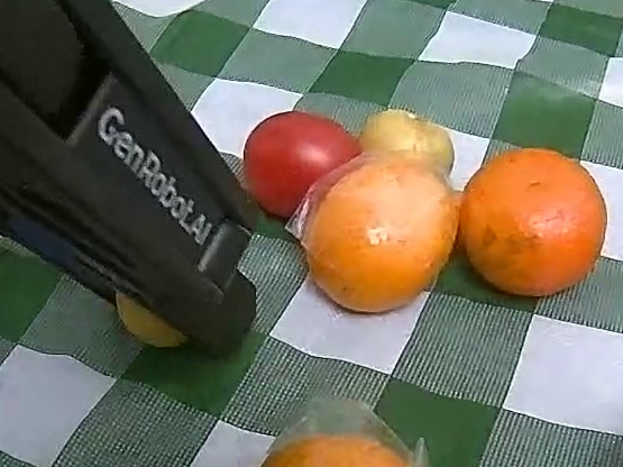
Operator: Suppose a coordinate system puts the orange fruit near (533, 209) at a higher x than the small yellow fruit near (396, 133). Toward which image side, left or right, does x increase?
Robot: right
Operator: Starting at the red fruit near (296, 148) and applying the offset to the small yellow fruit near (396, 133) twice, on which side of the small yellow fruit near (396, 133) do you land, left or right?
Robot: right
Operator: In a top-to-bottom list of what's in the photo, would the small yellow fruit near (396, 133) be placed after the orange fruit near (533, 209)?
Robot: no
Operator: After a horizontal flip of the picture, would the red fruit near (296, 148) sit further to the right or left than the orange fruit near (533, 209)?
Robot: right
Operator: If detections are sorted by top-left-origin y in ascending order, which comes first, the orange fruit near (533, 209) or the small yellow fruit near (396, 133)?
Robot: the small yellow fruit
